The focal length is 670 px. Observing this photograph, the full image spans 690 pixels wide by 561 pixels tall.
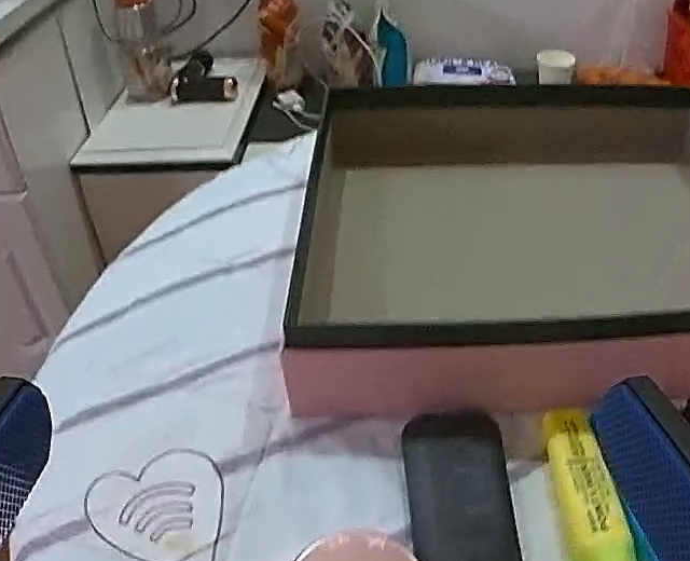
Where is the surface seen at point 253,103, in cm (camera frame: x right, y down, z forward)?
(-16.4, -31.7, 115.5)

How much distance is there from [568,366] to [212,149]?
86.6cm

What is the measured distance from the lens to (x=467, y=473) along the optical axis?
0.271 m

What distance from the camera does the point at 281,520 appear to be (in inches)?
10.50

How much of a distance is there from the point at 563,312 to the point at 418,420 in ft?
0.353

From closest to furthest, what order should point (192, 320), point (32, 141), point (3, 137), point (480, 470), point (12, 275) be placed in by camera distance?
point (480, 470)
point (192, 320)
point (3, 137)
point (32, 141)
point (12, 275)

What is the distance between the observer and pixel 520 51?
1.243m

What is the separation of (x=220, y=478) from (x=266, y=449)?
1.00 inches

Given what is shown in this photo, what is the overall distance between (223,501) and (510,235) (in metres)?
0.233

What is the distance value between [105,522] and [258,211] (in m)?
0.234

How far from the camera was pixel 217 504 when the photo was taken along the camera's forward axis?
0.273m

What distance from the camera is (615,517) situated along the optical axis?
24.5 cm

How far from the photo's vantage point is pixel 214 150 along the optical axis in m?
1.043

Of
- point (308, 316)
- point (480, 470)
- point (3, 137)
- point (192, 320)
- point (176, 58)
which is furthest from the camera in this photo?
point (176, 58)

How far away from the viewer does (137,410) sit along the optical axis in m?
0.312

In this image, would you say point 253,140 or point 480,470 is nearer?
point 480,470

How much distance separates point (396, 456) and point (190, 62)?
3.616 ft

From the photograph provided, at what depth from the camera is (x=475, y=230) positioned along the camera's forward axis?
40.5cm

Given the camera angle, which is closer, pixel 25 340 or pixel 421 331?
pixel 421 331

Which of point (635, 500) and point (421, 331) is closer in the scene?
point (635, 500)

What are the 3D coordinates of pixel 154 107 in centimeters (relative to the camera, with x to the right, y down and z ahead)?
(-35.3, -31.5, 116.4)

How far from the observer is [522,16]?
1.198 metres

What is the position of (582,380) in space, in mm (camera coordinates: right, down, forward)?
(108, 47, 287)
